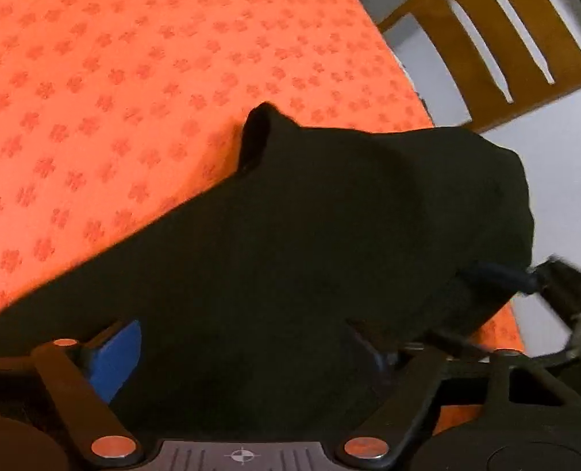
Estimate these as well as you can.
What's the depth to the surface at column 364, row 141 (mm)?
Around 291 mm.
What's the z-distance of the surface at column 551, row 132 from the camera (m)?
Estimated at 1.388 m.
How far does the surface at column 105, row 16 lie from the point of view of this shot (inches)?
Approximately 9.4 in.
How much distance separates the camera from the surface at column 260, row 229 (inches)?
Close to 8.8 in.
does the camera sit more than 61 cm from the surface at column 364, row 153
No.
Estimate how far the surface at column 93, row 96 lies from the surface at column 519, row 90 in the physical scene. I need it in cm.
Just about 93.1 cm.
